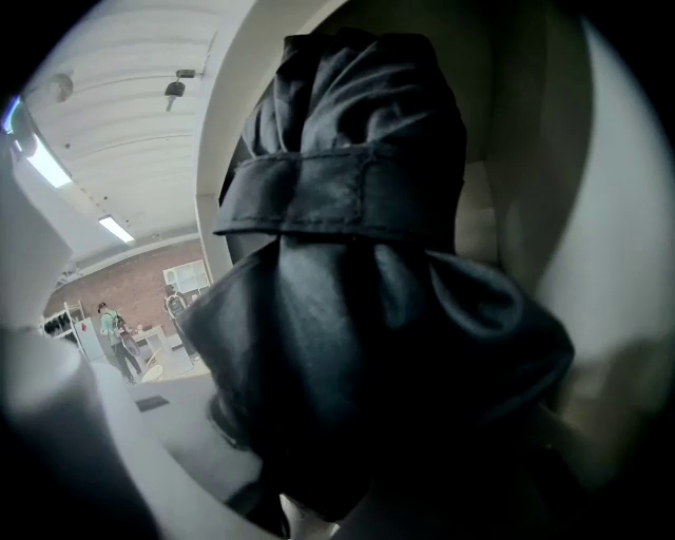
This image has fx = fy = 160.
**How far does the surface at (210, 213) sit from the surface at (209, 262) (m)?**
Best guess: 0.052 metres.

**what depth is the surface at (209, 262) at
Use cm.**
14.0 centimetres or so.

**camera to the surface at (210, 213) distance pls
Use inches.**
The camera is 5.4 inches from the surface at (210, 213).

